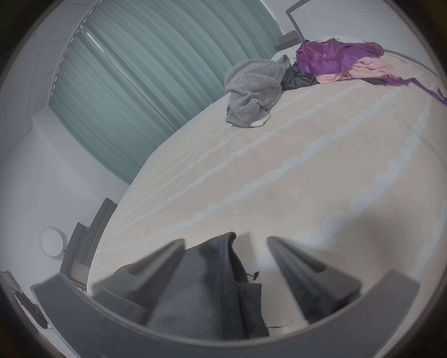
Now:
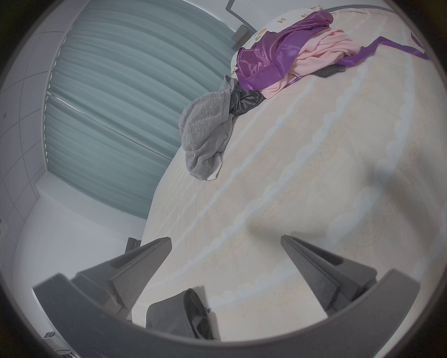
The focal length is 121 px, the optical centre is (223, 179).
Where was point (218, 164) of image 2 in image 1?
[265, 116]
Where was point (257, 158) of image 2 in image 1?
[321, 111]
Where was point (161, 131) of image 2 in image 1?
[178, 99]
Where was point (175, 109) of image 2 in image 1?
[199, 82]
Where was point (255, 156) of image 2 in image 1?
[317, 110]
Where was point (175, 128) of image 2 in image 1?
[192, 100]
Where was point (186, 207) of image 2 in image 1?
[208, 153]
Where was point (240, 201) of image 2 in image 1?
[308, 136]
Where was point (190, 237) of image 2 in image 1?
[215, 178]
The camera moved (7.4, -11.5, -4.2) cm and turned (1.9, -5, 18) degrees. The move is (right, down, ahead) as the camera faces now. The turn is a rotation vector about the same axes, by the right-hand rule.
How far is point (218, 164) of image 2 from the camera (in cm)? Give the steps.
Match in image 1: (265, 116)
Lens distortion: too large to triangulate
Depth ≈ 25.9 cm
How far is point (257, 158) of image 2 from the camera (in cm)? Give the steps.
Match in image 1: (321, 111)
Lens distortion: too large to triangulate
Depth ≈ 17.6 cm
